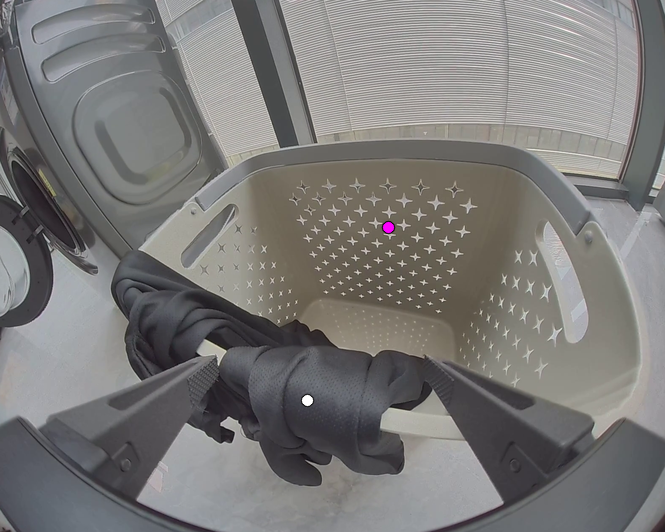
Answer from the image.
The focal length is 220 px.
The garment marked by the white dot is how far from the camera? Around 98 mm.
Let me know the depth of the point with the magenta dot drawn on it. Around 312 mm.
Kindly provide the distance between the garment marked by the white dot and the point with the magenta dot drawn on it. Around 262 mm.
